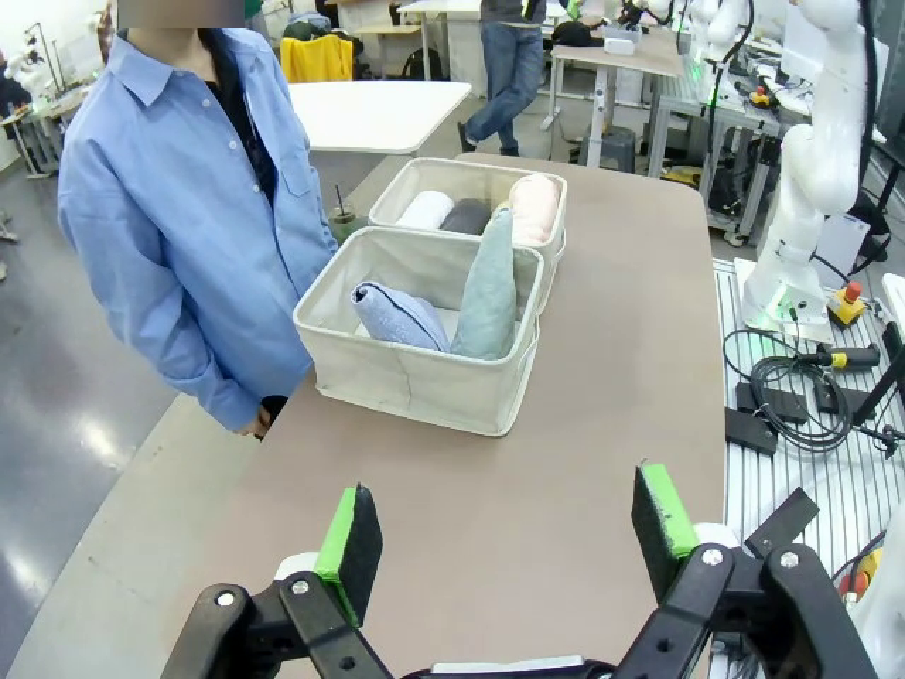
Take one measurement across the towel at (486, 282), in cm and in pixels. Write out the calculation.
Real size: about 6.2 cm
Edges: (468, 278), (515, 289)
Apparent size = sqrt((515 - 468)^2 + (289 - 278)^2) = 48 px
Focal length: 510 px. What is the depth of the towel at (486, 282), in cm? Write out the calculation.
Depth = focal length * real size / apparent size = 510 * 6.2 / 48 = 65.9 cm
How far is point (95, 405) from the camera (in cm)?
182.6
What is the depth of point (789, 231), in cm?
83.6
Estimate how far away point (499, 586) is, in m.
0.508
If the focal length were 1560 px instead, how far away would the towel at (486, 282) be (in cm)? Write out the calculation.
Depth = focal length * real size / apparent size = 1560 * 6.2 / 48 = 201.5 cm
